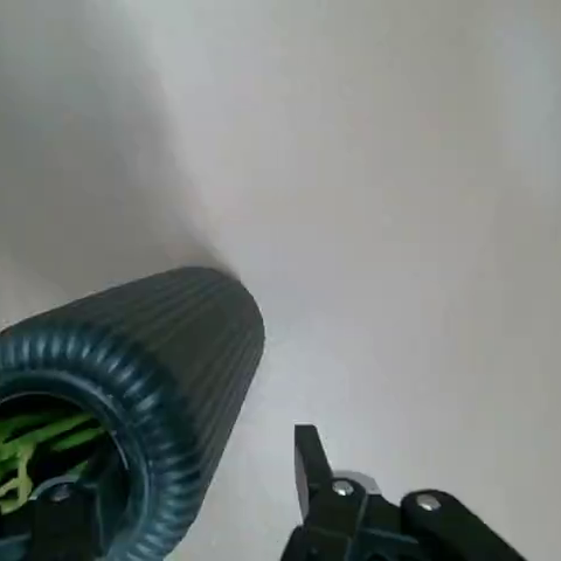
(1) up or down, end-effector frame, gripper line to the ribbed black vase @ (x=117, y=385), how far
In inches, please.
Solution: up by 1.1
(2) How far must I translate sideways so my jaws align with the ribbed black vase @ (x=117, y=385), in inches?
Solution: left by 1.1
